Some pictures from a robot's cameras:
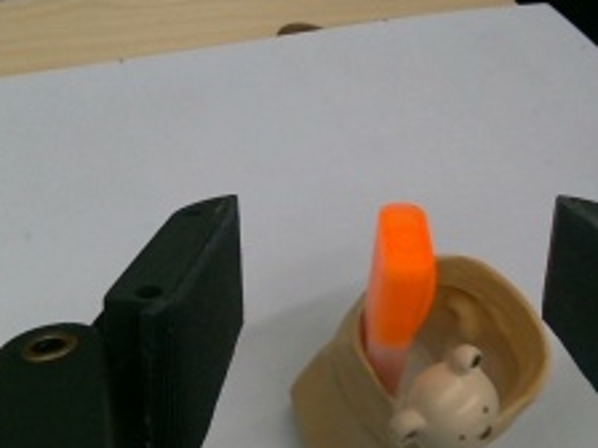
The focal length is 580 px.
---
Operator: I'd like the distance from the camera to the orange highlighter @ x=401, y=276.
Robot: approximately 15.1 centimetres
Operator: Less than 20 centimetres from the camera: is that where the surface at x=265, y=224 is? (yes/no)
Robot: no
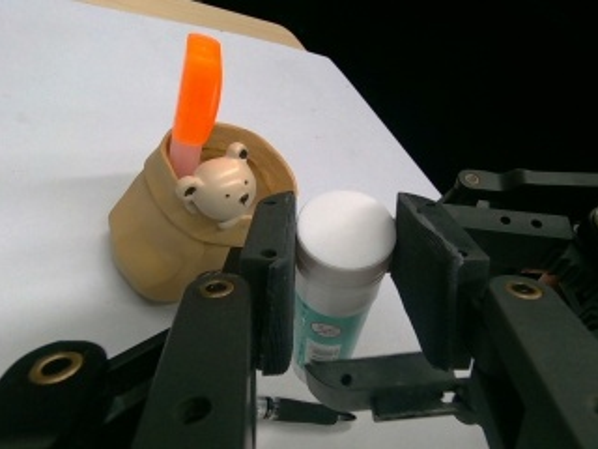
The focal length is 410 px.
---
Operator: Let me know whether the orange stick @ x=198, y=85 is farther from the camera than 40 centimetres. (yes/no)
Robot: no
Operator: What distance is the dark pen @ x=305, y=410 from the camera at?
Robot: approximately 22.5 centimetres
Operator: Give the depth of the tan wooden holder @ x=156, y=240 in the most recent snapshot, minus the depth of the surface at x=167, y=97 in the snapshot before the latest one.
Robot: -15.4 centimetres
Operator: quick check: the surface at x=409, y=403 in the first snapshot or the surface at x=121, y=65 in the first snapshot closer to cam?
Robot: the surface at x=409, y=403 in the first snapshot
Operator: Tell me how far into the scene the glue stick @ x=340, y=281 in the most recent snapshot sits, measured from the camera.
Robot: approximately 9.7 centimetres
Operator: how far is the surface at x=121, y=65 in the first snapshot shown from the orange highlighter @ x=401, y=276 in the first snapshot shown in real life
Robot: approximately 27.3 centimetres
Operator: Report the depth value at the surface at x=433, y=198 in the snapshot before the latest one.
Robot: approximately 34.5 centimetres
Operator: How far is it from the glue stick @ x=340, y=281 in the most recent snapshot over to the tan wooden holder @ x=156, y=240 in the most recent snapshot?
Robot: approximately 13.0 centimetres
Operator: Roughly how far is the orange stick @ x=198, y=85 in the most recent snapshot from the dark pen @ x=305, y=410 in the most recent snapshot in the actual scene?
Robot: approximately 17.6 centimetres
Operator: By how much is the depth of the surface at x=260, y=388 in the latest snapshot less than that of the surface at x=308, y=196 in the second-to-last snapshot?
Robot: 9.9 centimetres
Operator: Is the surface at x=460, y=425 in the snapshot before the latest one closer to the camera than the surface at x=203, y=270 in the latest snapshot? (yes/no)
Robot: yes
